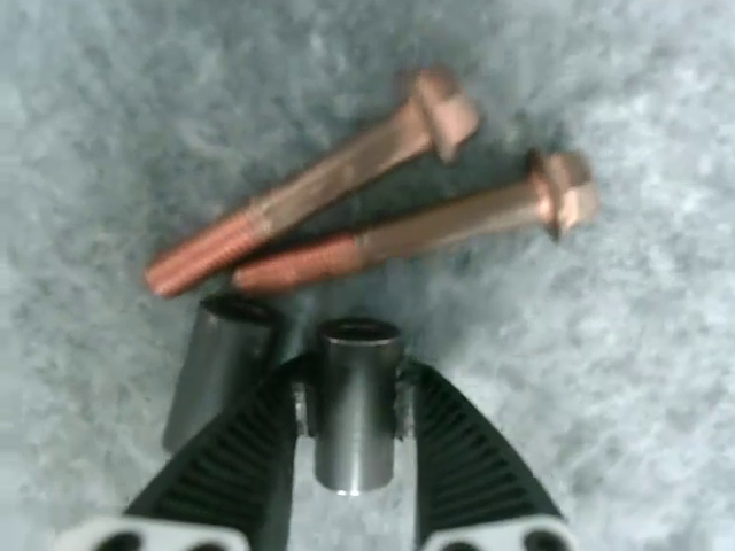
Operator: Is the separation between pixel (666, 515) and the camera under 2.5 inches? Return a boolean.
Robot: False
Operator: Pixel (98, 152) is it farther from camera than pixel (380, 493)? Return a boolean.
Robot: False
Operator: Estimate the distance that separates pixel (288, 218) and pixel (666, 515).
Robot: 5.0 inches.
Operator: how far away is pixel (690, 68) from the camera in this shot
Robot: 4.4 inches.
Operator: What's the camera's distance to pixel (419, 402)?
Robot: 4.3 inches.
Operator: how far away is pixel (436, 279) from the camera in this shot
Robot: 4.9 inches.
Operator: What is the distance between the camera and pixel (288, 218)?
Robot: 4.4 inches.
